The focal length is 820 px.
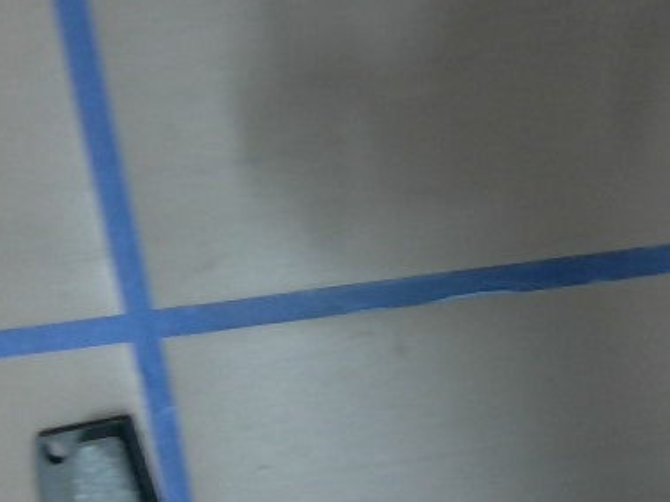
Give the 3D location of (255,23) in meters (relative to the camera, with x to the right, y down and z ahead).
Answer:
(-0.023, -0.065, 0.234)

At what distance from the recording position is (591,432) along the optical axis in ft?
0.915

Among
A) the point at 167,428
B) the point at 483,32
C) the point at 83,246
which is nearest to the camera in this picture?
the point at 483,32

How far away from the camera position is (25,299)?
267mm

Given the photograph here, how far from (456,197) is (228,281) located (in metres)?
0.077

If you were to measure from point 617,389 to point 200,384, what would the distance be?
5.47 inches

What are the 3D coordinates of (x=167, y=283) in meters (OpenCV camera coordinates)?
(-0.054, 0.010, 0.263)

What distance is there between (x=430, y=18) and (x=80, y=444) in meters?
0.176

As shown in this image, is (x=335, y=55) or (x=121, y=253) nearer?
(x=335, y=55)

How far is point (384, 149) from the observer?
24.6cm

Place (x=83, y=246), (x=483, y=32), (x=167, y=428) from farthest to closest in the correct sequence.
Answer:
(x=167, y=428), (x=83, y=246), (x=483, y=32)

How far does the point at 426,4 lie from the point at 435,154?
0.144 ft

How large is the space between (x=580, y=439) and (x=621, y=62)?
0.417ft

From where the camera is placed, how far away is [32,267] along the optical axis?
26.3cm

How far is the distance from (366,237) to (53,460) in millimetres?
133

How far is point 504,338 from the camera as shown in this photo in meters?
0.267

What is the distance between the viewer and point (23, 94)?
9.57 inches

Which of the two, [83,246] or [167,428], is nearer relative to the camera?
[83,246]

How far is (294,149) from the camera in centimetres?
24.7

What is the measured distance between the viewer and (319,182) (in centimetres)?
25.0

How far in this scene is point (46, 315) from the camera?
268 mm

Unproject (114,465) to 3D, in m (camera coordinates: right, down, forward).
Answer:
(-0.073, 0.071, 0.275)

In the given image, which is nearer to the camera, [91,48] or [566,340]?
[91,48]
